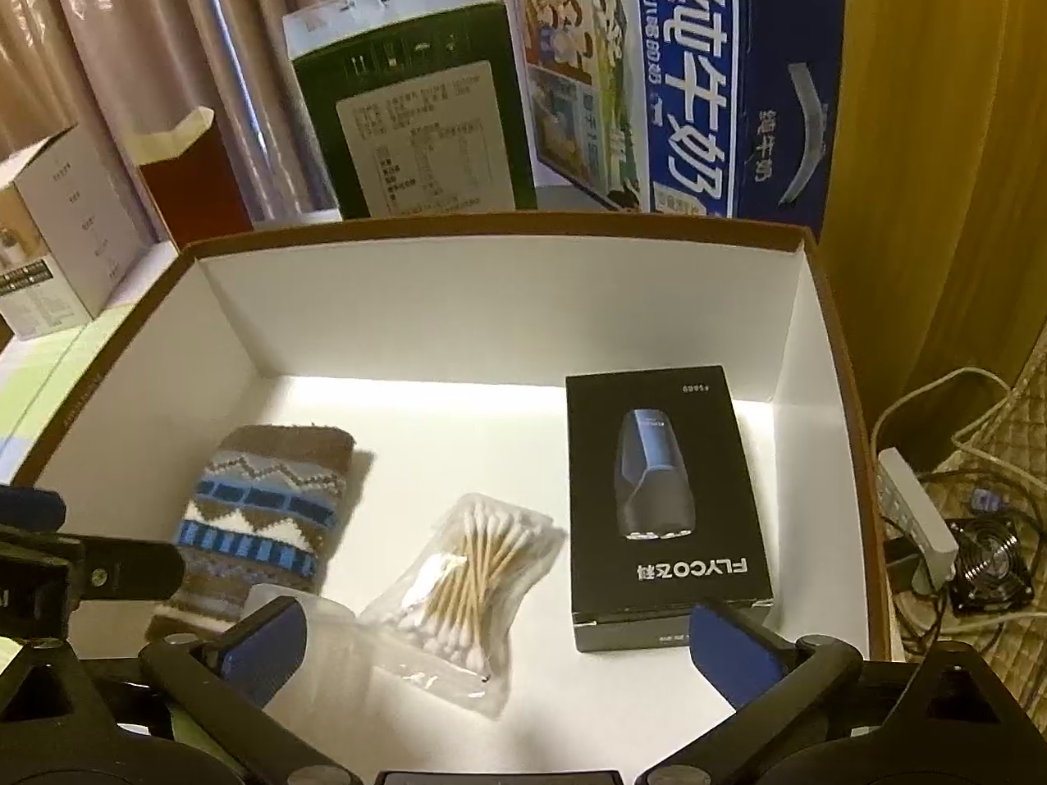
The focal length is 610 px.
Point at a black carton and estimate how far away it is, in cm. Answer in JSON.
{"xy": [661, 502], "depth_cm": 24.6}
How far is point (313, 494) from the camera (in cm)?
30.6
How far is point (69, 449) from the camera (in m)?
0.25
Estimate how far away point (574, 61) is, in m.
0.40
